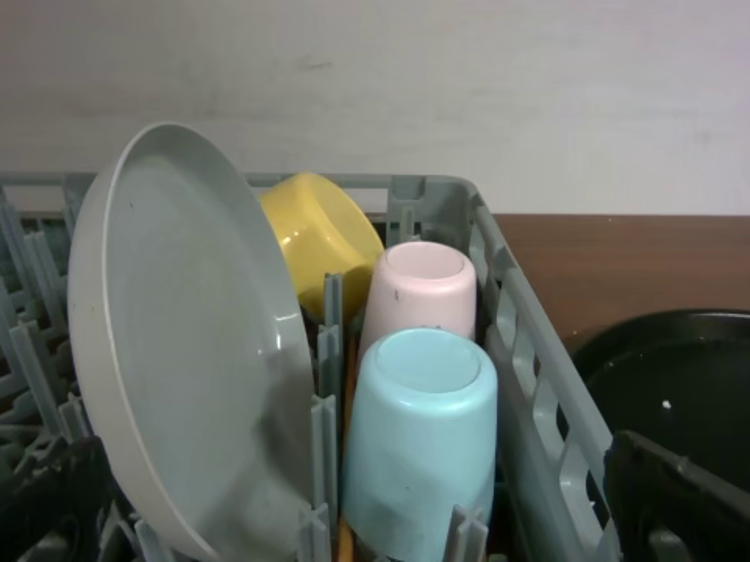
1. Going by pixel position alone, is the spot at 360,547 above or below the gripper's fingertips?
Below
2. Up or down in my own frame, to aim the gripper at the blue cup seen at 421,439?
Down
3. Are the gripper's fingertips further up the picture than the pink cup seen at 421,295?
No
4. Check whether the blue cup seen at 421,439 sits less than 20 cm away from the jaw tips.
Yes
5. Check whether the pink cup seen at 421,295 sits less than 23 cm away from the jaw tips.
Yes
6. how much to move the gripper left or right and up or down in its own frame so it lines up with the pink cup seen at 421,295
3.1 cm right, 5.2 cm down
